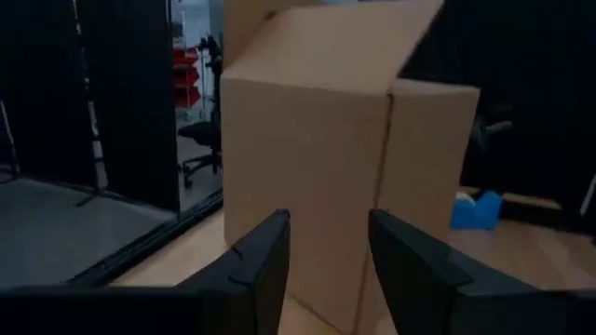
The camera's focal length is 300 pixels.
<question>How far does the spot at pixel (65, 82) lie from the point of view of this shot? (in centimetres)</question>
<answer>183.3 centimetres, roughly.</answer>
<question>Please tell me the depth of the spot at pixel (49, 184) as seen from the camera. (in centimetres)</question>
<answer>I'd estimate 231.7 centimetres.</answer>
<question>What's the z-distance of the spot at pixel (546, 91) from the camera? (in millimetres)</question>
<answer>Approximately 747 millimetres.</answer>
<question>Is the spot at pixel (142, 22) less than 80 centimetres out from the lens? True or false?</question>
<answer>false</answer>
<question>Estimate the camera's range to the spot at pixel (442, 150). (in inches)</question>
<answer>Roughly 11.7 inches from the viewpoint.</answer>
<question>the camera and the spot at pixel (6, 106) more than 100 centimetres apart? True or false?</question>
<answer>true</answer>
